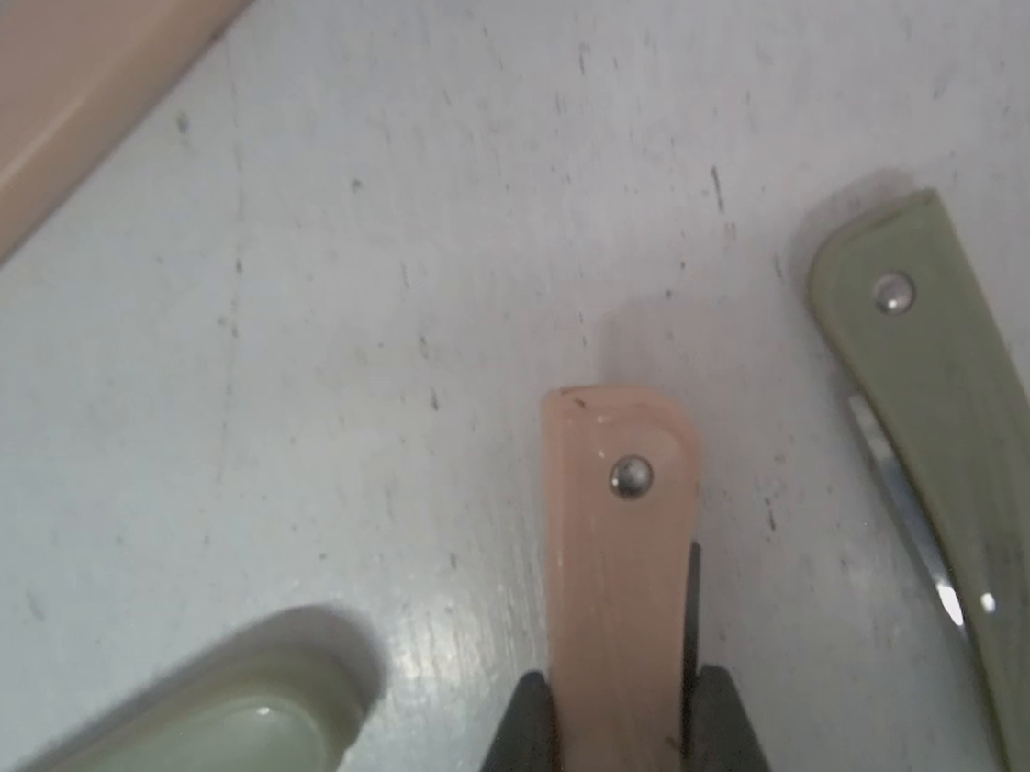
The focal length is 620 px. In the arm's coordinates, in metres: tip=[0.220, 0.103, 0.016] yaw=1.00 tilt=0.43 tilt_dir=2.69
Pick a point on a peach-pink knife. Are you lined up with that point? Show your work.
Peach-pink knife: pixel (625, 545)
Where the gripper would land: (598, 701)
Error right in the image ≈ 0.003 m
Error up in the image ≈ 0.026 m
Image right, in the arm's axes = (cos(yaw), sin(yaw)) = (cos(1.00), sin(1.00)) = (0.540, 0.841)
Image up, in the arm's axes = (-sin(yaw), cos(yaw)) = (-0.841, 0.540)
Move = error right × image right + error up × image up = 0.003 × (0.540, 0.841) + 0.026 × (-0.841, 0.540) = (-0.020, 0.017) m
Target = tip + move = (0.220, 0.103) + (-0.020, 0.017) = (0.200, 0.120) m
Distance to move = √((-0.020)² + 0.017²) = 0.026 m
Lined up (within 0.02 m)? 0.026 ≥ 0.02, so no
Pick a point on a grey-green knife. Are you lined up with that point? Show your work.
Grey-green knife: pixel (990, 545)
Where the gripper would land: (598, 701)
Error right in the image ≈ 0.053 m
Error up in the image ≈ 0.026 m
Image right, in the arm's axes = (cos(yaw), sin(yaw)) = (cos(1.00), sin(1.00)) = (0.540, 0.841)
Image up, in the arm's axes = (-sin(yaw), cos(yaw)) = (-0.841, 0.540)
Move = error right × image right + error up × image up = 0.053 × (0.540, 0.841) + 0.026 × (-0.841, 0.540) = (0.007, 0.059) m
Target = tip + move = (0.220, 0.103) + (0.007, 0.059) = (0.227, 0.162) m
Distance to move = √(0.007² + 0.059²) = 0.059 m
Lined up (within 0.02 m)? 0.059 ≥ 0.02, so no
